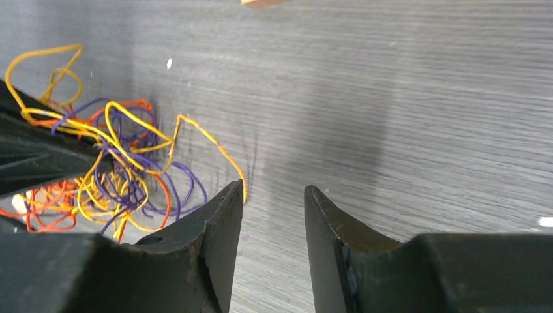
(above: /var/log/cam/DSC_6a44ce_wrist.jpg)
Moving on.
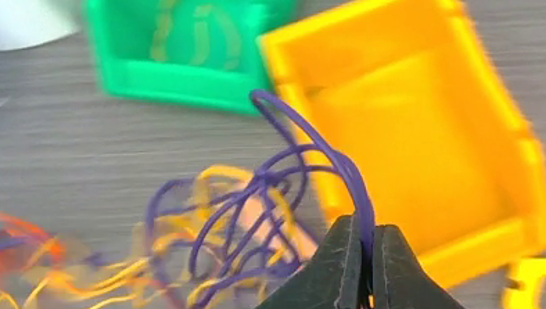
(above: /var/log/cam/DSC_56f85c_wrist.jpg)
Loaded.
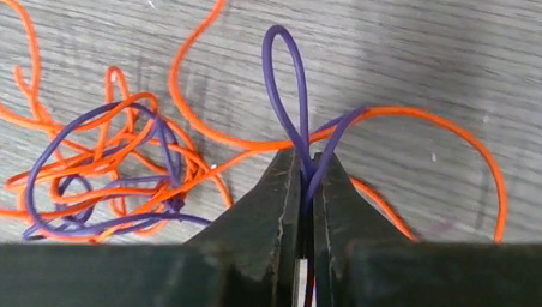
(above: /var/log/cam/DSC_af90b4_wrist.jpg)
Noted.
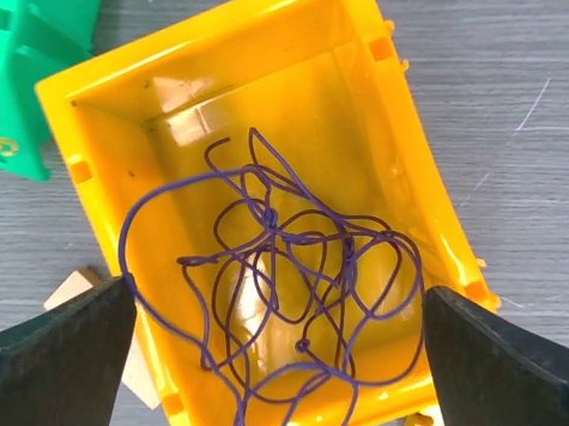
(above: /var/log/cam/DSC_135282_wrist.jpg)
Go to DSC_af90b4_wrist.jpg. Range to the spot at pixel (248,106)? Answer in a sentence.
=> Seen from the camera, the spot at pixel (248,106) lies at a depth of 17.2 centimetres.
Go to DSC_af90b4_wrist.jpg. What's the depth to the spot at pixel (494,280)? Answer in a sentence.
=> The spot at pixel (494,280) sits 3.3 centimetres from the camera.
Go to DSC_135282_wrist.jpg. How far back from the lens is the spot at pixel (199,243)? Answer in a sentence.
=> The spot at pixel (199,243) sits 25.3 centimetres from the camera.
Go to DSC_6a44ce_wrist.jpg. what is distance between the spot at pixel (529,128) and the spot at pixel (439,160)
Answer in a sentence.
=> Going straight from the spot at pixel (529,128) to the spot at pixel (439,160) covers 3.8 centimetres.
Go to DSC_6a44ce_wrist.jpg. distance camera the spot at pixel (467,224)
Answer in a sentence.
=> Relative to the camera, the spot at pixel (467,224) sits at a depth of 14.0 centimetres.
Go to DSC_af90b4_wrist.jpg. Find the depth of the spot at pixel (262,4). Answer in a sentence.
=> The z-distance from the camera to the spot at pixel (262,4) is 15.8 centimetres.
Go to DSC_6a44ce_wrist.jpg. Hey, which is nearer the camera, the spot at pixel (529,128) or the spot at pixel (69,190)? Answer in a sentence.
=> When the spot at pixel (529,128) and the spot at pixel (69,190) are compared by distance to the camera, the closer is the spot at pixel (529,128).
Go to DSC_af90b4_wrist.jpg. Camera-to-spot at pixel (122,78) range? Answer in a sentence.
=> The range from the camera to the spot at pixel (122,78) is 18.9 centimetres.
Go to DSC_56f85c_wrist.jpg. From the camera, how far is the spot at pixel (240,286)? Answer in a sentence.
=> The depth of the spot at pixel (240,286) is 40.5 centimetres.
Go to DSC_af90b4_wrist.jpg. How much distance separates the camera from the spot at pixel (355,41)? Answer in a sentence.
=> From the lens, the spot at pixel (355,41) is about 14.9 centimetres away.
